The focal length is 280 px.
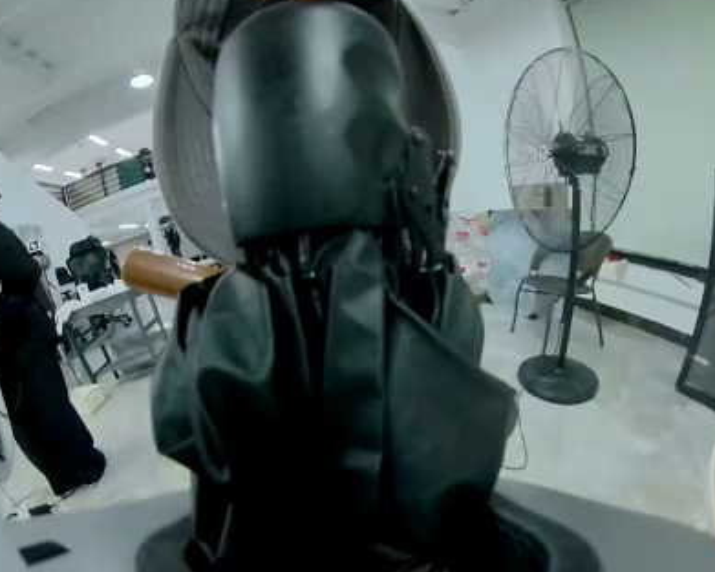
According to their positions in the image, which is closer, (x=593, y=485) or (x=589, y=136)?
(x=593, y=485)

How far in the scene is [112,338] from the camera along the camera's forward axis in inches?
81.43

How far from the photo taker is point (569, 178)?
0.940 meters

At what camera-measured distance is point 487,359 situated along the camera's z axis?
1479mm

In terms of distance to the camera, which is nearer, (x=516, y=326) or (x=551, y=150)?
(x=551, y=150)

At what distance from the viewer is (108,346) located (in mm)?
2016

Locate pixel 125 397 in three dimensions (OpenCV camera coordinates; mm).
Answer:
(-1848, 798, 1683)

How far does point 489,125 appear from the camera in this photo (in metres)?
2.500

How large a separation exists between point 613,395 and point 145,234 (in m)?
9.625

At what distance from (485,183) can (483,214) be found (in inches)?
13.04

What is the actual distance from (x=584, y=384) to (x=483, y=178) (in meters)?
2.382

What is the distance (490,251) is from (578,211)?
4.112 ft

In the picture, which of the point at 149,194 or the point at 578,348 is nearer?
the point at 578,348

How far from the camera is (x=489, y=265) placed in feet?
7.379

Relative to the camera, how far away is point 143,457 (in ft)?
3.479

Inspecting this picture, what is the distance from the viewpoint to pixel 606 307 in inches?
67.20

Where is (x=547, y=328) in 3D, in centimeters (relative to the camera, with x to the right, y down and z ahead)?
(108.7, 20.7, 137.5)

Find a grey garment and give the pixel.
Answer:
(194,70)
